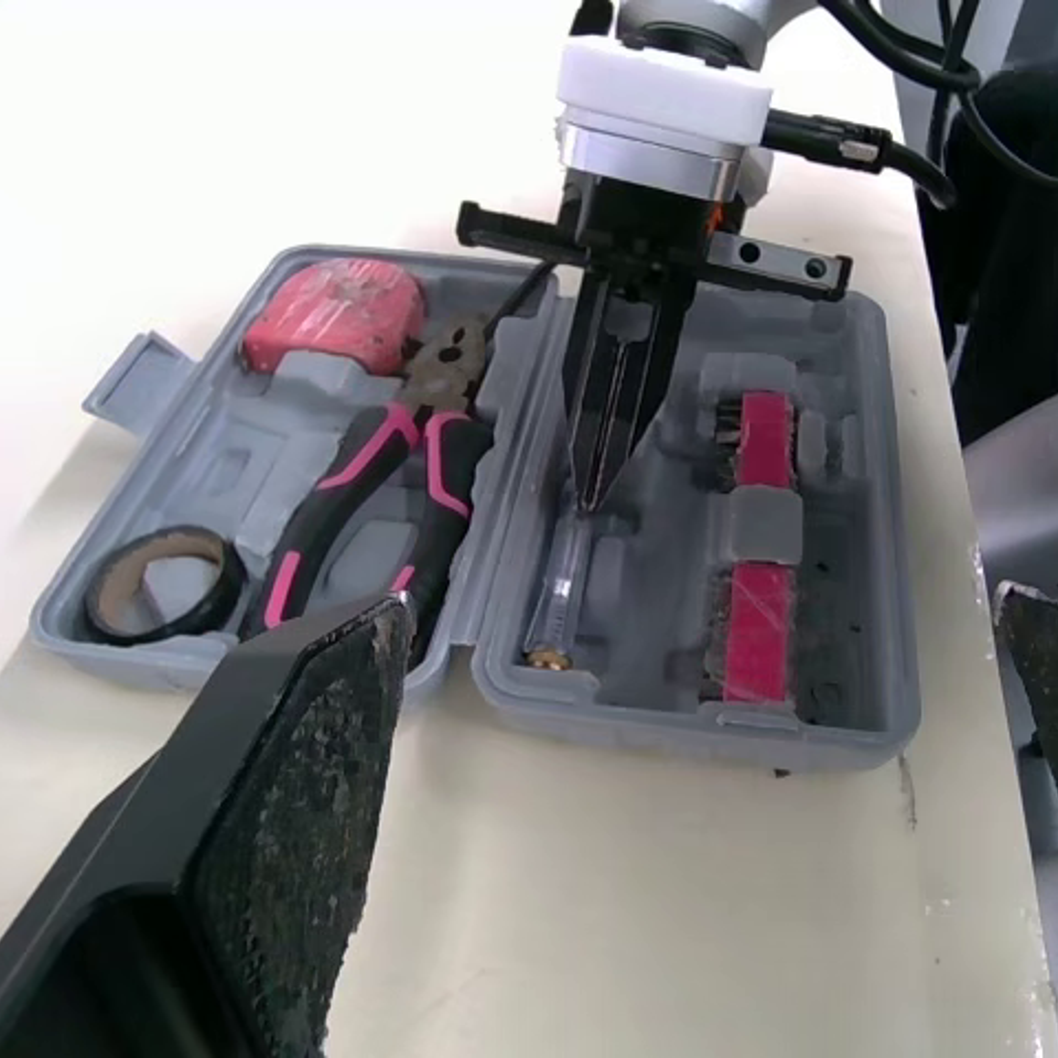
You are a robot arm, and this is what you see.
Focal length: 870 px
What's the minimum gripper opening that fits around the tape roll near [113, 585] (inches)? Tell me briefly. To fit around the tape roll near [113, 585], the fingers should spread 1.7 in.
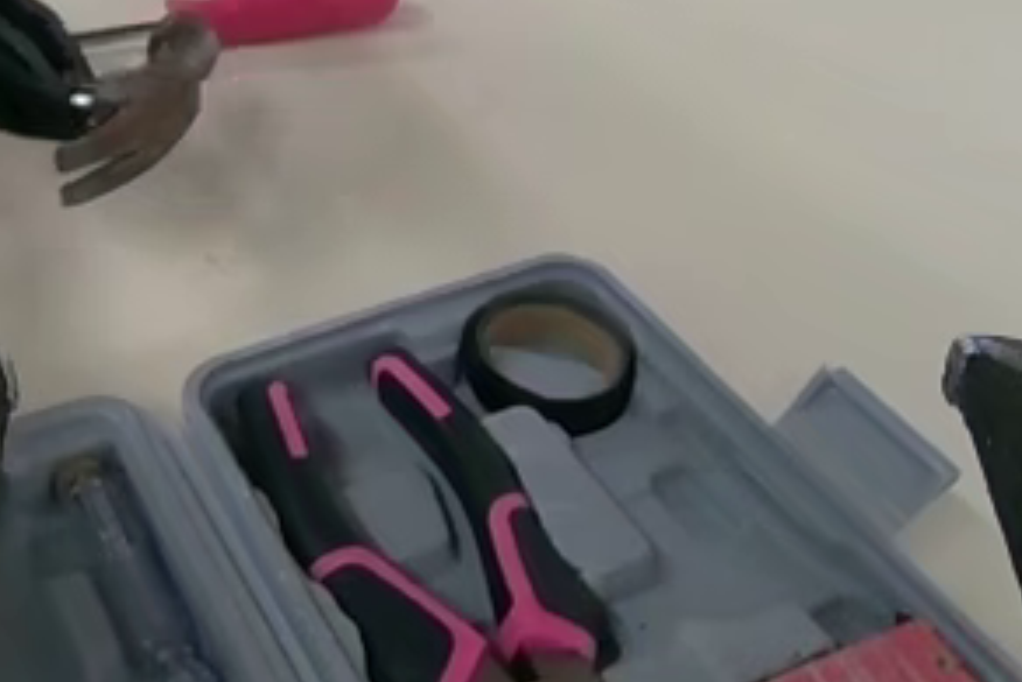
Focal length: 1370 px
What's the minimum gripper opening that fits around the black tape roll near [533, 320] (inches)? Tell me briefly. To fit around the black tape roll near [533, 320], the fingers should spread 1.7 in.
